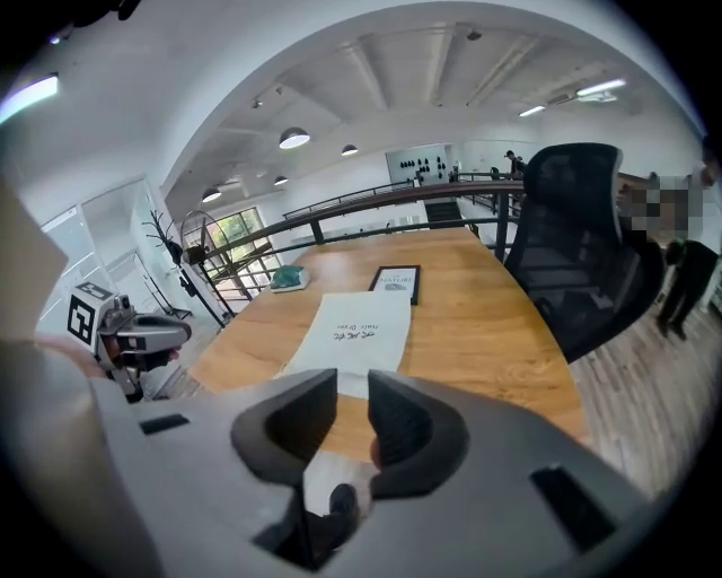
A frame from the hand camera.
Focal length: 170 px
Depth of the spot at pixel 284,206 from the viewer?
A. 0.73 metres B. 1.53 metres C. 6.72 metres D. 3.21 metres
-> C
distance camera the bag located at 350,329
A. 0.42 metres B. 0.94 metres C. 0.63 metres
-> A
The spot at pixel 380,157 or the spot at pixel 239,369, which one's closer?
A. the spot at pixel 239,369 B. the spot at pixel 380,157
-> A
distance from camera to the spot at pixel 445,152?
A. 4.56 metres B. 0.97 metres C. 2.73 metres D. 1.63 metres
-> A
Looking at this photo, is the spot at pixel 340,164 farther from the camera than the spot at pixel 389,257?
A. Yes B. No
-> A
